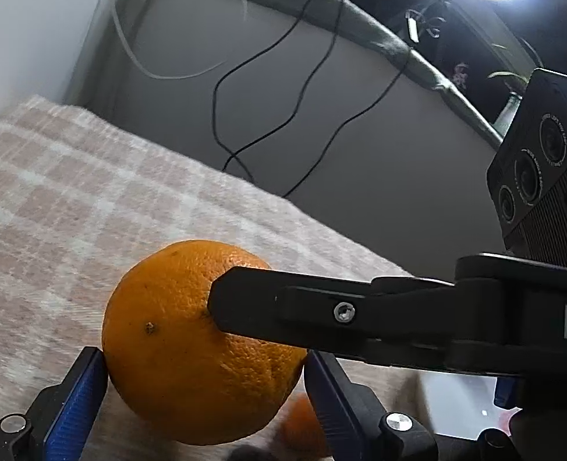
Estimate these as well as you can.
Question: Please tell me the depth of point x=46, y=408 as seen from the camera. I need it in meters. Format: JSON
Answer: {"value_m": 0.063}

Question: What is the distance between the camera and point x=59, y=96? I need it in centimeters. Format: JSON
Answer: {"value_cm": 34.8}

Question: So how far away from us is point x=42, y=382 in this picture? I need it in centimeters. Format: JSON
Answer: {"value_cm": 11.0}

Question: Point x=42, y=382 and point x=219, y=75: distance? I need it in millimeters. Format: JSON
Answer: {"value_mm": 464}

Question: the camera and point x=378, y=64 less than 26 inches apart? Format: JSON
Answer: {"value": true}

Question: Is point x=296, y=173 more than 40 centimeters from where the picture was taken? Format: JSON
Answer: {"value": true}

